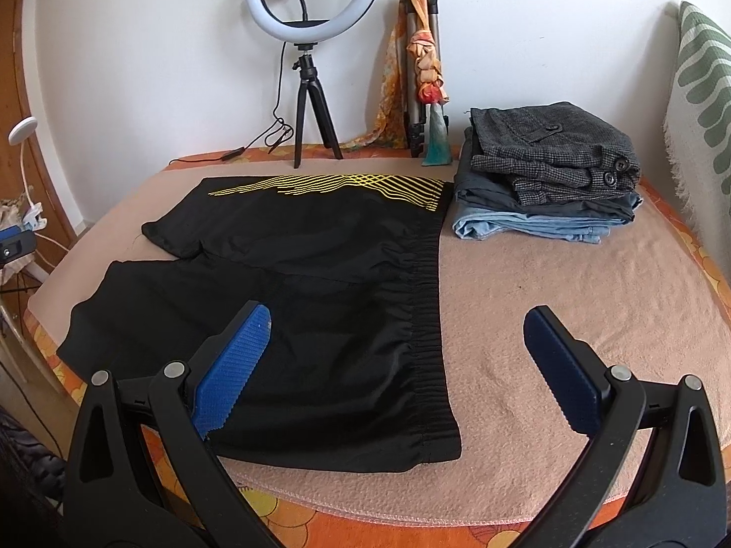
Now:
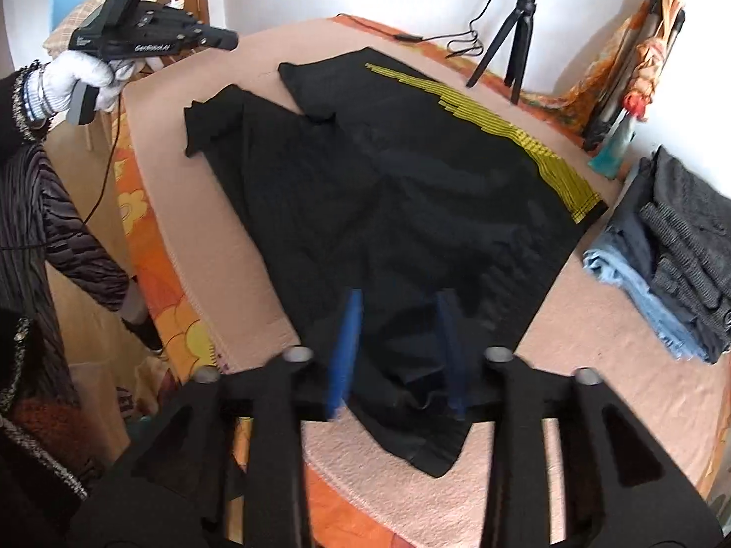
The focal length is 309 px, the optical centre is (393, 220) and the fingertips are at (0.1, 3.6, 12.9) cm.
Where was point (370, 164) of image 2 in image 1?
[245, 266]
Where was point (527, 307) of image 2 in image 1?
[428, 293]
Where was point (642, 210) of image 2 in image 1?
[472, 164]
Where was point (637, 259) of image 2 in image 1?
[497, 201]
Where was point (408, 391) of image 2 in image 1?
[379, 411]
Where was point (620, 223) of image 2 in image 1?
[462, 185]
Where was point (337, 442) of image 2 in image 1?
[353, 486]
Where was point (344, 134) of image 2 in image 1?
[215, 255]
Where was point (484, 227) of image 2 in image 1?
[357, 260]
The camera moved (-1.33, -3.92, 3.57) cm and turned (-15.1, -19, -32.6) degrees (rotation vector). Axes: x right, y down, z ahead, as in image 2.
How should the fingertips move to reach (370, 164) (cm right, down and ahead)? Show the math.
Same point in image 1: (245, 266)
Lens distortion: too large to triangulate
Estimated depth ≈ 28.4 cm
Right of the camera = (x - centre x) * depth / focal length = (370 - 393) * 28.4 / 309 = -2.1 cm
Down from the camera = (y - centre y) * depth / focal length = (164 - 220) * 28.4 / 309 = -5.1 cm
Offset = (right, down, depth) - fingertips = (-2.1, -5.1, 28.4) - (0.1, 3.6, 12.9) = (-2.2, -8.7, 15.5) cm
Would closing now pinch that exact spot? no
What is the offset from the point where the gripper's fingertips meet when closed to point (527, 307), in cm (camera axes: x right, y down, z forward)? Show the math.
Same point in image 1: (428, 293)
Lens distortion: too large to triangulate
Estimated depth ≈ 21.9 cm
Right of the camera ≈ 10.5 cm
Down from the camera ≈ 6.8 cm
Offset = (right, down, depth) - fingertips = (10.5, 6.8, 21.9) - (0.1, 3.6, 12.9) = (10.4, 3.2, 9.0) cm
Would closing now pinch that exact spot? no
